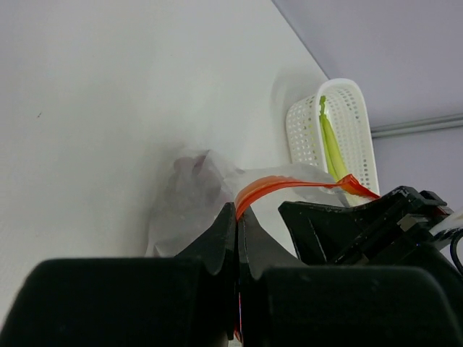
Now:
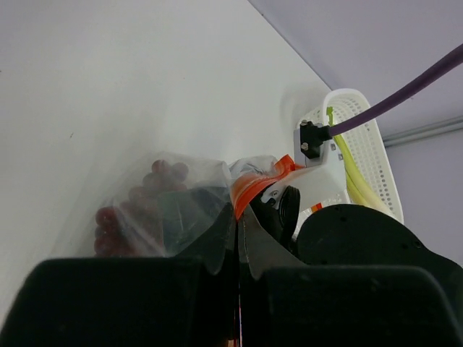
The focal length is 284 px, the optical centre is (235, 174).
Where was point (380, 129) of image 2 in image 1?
[370, 120]
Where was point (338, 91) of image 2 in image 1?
[334, 81]
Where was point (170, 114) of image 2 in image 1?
[153, 97]
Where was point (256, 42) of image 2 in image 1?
[252, 18]
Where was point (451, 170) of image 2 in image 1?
[433, 167]
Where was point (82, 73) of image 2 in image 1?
[54, 45]
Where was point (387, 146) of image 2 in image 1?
[374, 137]
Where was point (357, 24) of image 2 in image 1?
[361, 9]
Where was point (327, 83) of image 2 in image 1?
[322, 67]
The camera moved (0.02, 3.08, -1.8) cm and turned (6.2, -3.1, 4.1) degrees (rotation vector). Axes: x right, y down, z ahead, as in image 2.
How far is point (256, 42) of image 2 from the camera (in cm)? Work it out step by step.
In image 1: (252, 18)
Lens distortion: small
With the camera's turn undone = (252, 18) rotated by (-6.2, 3.1, -4.1) degrees = (257, 54)
Parallax in y = 54 - 42 = 12 px
Pixels from centre = 54 - 174 = -120 px
Depth = (focal length * move down - pixels from centre * move ahead) / parallax = (284 * 3.08 - (-120) * (-1.8)) / 12 = (874.72 - 216) / 12 = 658.72 / 12 = 54.9 cm
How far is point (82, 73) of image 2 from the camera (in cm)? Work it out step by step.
In image 1: (54, 45)
Lens distortion: small
With the camera's turn undone = (54, 45) rotated by (-6.2, 3.1, -4.1) degrees = (74, 95)
Parallax in y = 95 - 73 = 22 px
Pixels from centre = 95 - 174 = -79 px
Depth = (focal length * move down - pixels from centre * move ahead) / parallax = (284 * 3.08 - (-79) * (-1.8)) / 22 = (874.72 - 142.2) / 22 = 732.52 / 22 = 33.3 cm
